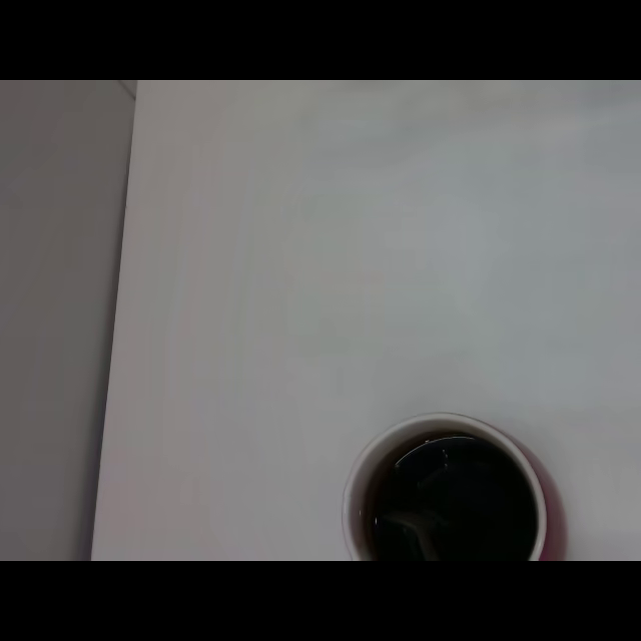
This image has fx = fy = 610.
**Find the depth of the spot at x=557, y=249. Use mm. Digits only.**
347

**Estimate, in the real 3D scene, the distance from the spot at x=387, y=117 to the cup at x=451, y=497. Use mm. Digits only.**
259

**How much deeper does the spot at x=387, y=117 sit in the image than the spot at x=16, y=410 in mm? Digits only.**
61

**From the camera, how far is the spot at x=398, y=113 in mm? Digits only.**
423

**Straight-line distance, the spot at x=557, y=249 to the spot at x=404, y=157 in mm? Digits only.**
120

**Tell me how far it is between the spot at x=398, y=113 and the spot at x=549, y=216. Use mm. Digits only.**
132

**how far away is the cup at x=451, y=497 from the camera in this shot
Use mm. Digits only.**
308

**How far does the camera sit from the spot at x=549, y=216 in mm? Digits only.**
356

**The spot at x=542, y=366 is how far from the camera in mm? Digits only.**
327

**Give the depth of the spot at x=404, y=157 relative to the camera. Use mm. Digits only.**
408

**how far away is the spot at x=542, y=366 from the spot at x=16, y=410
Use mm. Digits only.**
302

